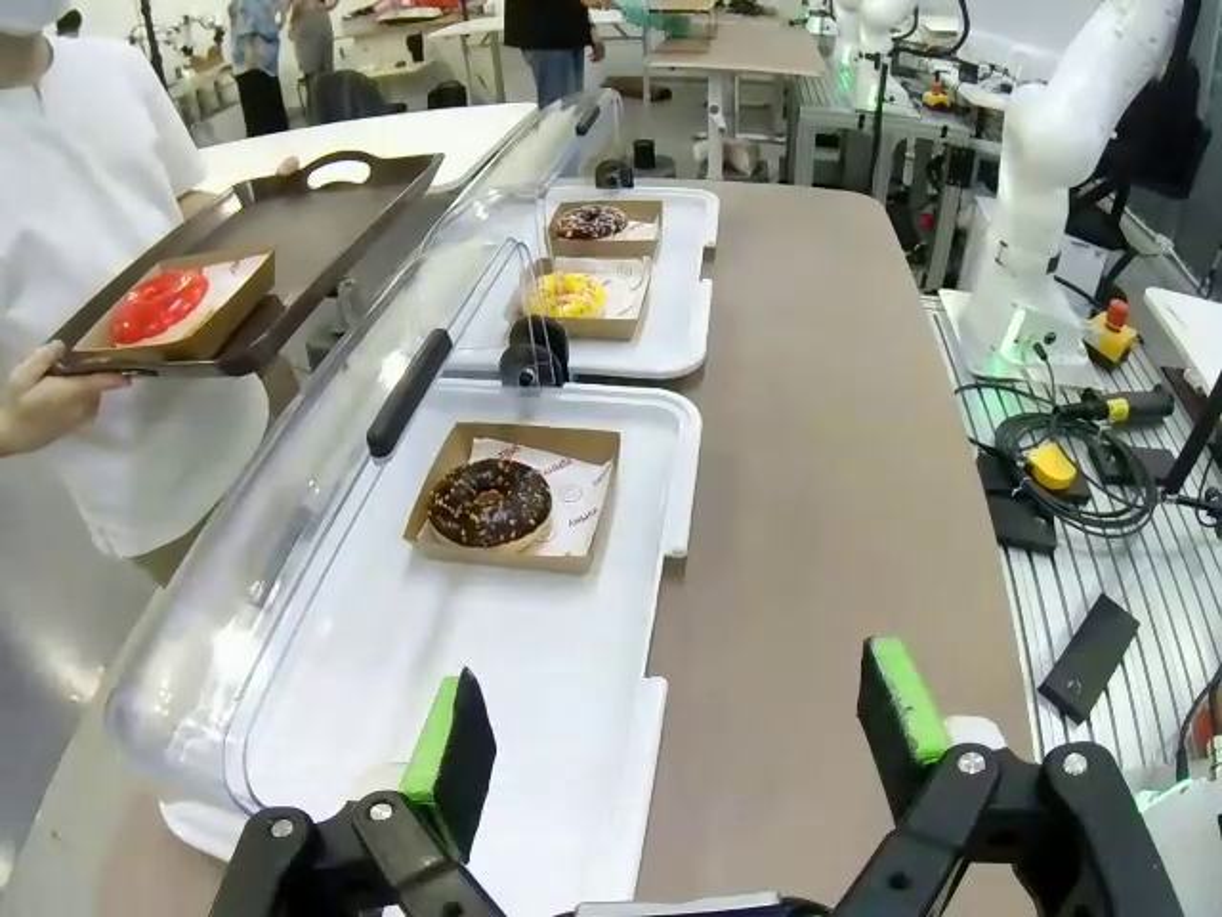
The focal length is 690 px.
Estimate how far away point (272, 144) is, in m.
1.51
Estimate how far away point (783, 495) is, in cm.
54.4
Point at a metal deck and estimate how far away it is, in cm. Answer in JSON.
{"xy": [1165, 574], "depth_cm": 61.6}
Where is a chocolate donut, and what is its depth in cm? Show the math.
Position in the image: (489, 505)
Opposite edges: (429, 497), (551, 510)
Apparent size = √((551 - 429)² + (510 - 497)²) = 123 px
Physical size ≈ 9.4 cm
Depth = focal length · physical size / apparent size = 690 · 9.4 / 123 = 52.7 cm
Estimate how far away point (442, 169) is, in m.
1.18
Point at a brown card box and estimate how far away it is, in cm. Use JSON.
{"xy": [596, 447], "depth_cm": 56.1}
